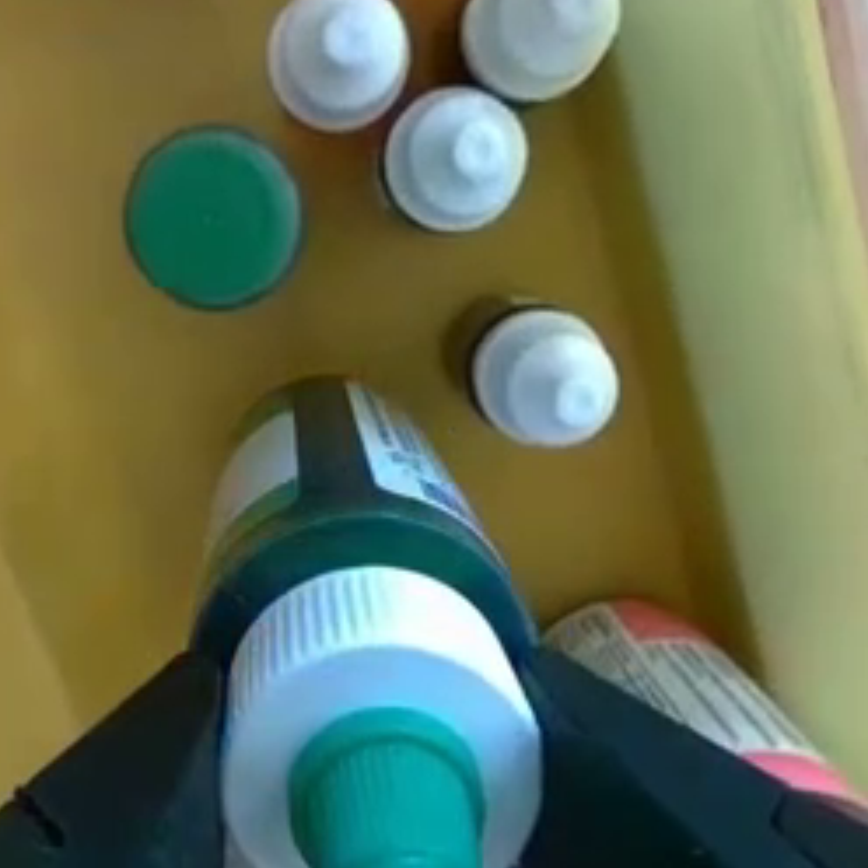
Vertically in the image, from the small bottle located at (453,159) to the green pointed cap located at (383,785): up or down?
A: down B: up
A: down
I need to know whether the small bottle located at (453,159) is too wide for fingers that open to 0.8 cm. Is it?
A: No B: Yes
B: Yes
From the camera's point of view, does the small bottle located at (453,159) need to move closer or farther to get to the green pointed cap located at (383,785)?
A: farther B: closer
B: closer
